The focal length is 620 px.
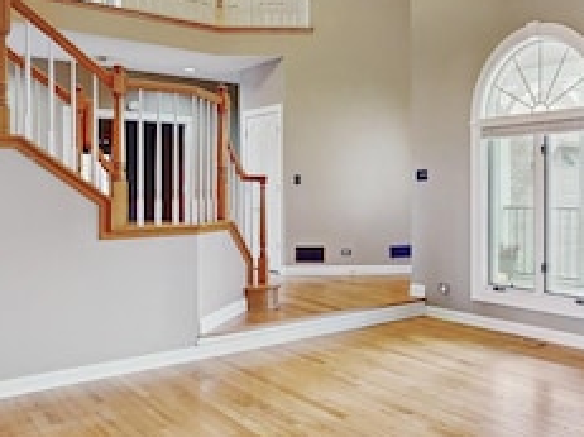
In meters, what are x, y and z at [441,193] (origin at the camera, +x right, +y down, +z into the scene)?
(1.45, -0.24, 5.86)

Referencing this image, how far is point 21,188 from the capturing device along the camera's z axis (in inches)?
172

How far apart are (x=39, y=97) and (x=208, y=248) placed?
2619 mm

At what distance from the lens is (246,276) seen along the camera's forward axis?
614cm

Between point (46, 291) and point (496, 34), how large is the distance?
3833mm

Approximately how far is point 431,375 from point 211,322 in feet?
6.50

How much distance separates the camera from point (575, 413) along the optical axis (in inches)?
125

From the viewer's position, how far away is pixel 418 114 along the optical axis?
6.07 metres

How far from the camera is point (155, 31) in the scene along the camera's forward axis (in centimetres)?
796

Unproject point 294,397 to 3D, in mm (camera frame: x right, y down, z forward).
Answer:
(71, 1049, 3895)

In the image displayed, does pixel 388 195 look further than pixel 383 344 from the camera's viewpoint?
Yes

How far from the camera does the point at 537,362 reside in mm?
4184

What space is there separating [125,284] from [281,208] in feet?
12.8

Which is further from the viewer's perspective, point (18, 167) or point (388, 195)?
point (388, 195)

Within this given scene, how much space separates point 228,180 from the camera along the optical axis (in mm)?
5855

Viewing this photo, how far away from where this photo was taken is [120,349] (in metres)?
4.72

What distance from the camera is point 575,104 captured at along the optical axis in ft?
14.7

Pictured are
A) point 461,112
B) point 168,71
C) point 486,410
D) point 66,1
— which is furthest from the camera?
point 168,71

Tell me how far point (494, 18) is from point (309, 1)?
3.48 m

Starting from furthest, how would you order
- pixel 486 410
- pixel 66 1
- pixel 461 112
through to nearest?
pixel 66 1
pixel 461 112
pixel 486 410

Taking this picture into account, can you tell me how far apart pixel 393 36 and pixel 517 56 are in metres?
3.43

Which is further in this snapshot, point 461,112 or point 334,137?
point 334,137

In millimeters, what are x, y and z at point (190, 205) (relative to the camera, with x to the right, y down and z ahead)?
(-676, -112, 5203)
